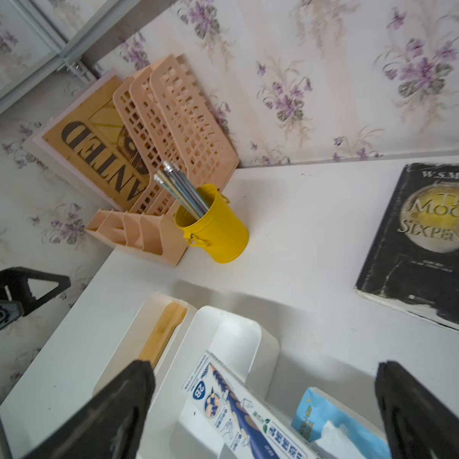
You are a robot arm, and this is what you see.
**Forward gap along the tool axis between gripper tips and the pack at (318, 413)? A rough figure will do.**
0.09m

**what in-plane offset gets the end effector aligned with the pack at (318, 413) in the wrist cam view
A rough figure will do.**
right by 0.06m, then down by 0.17m

